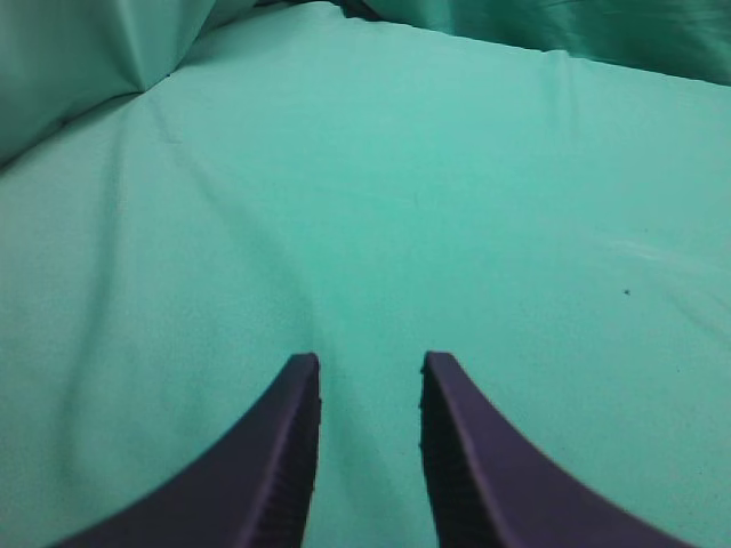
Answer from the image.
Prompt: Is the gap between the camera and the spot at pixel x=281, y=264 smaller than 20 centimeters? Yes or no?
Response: no

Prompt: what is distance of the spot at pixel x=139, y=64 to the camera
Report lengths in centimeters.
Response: around 40.9 centimeters

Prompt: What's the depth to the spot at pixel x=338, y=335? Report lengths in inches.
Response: around 10.6 inches

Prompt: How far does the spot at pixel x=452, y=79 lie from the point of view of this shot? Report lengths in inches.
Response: around 18.9 inches

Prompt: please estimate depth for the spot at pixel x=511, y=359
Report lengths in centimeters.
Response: around 26.7 centimeters

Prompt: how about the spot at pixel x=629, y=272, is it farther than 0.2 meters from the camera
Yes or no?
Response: yes

